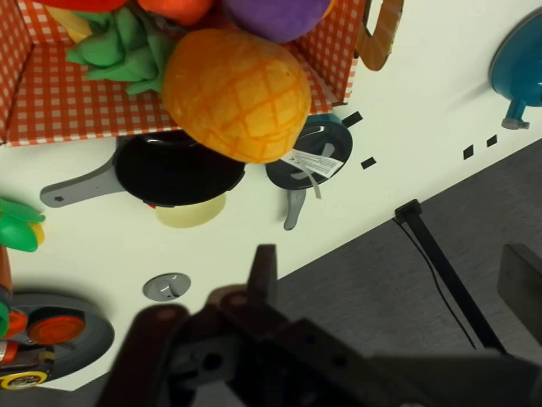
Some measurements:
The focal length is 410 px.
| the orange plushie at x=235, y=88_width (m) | 0.095 |
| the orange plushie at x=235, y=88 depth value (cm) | 24.8 |
